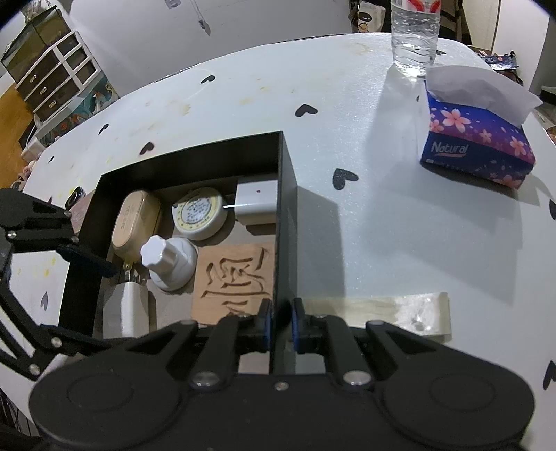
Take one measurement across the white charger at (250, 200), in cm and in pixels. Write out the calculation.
Physical size ~ 3.7 cm
Endpoints: (249, 181), (253, 225)
Size in the image = sqrt((253 - 249)**2 + (225 - 181)**2) = 44 px
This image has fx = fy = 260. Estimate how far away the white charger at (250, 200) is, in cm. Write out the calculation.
Distance from the camera = focal length * physical size / size in the image = 260 * 3.7 / 44 = 21.9 cm
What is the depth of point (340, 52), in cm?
34.5
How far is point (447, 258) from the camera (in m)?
0.182
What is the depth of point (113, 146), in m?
0.370
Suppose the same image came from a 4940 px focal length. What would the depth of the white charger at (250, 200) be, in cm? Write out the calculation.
Distance from the camera = focal length * physical size / size in the image = 4940 * 3.7 / 44 = 415.4 cm
